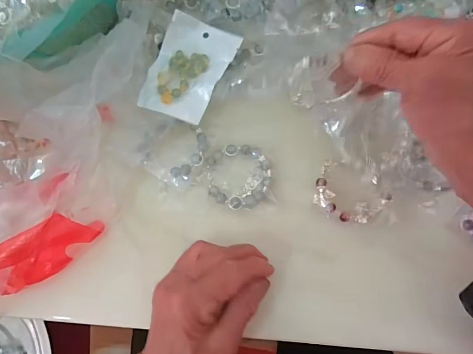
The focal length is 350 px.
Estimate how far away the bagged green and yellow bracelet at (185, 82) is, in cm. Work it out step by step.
Opposite edges: (209, 24), (169, 116)
Real size ≈ 9.0 cm
Size in pixels = sqrt((209 - 169)^2 + (116 - 24)^2) = 100 px
Depth = focal length * real size / size in pixels = 350 * 9.0 / 100 = 31.5 cm
